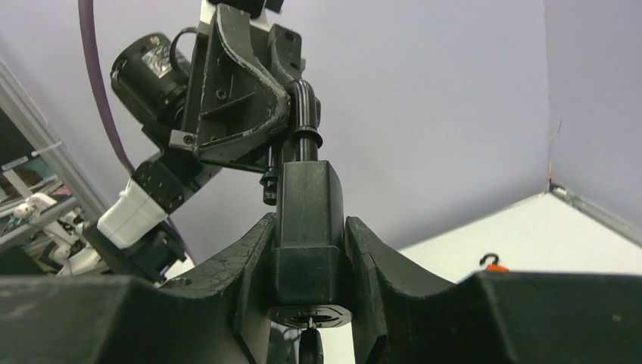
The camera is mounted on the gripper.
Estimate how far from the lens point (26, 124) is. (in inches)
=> 23.0 inches
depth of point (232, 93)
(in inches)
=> 7.7 inches
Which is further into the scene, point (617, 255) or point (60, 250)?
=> Point (60, 250)
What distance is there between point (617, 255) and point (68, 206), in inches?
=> 48.7 inches
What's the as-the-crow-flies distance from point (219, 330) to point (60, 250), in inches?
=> 59.4 inches
